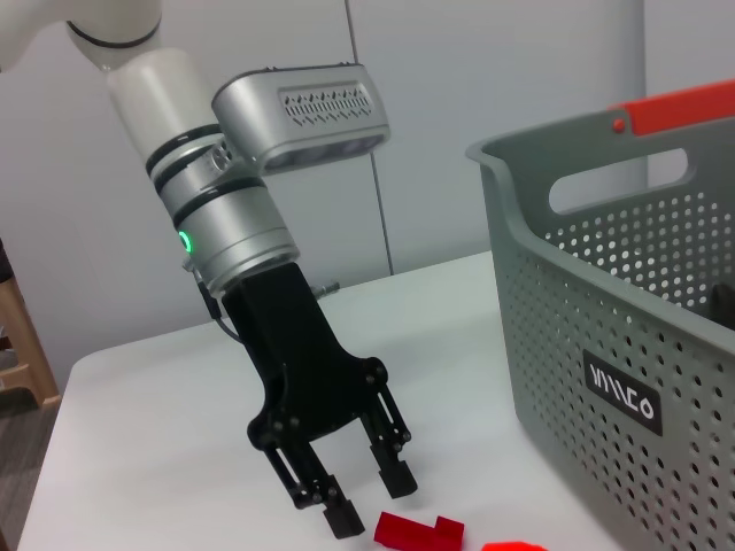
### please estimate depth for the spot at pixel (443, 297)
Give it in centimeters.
Approx. 70.9 cm

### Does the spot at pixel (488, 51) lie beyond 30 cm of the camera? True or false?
True

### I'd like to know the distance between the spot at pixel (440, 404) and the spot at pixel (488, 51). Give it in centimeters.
Approx. 40.6 cm

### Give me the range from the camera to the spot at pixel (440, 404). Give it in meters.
Approx. 0.527 m

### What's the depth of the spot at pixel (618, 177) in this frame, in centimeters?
Approx. 84.5 cm

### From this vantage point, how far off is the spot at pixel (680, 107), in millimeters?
Approx. 478 mm

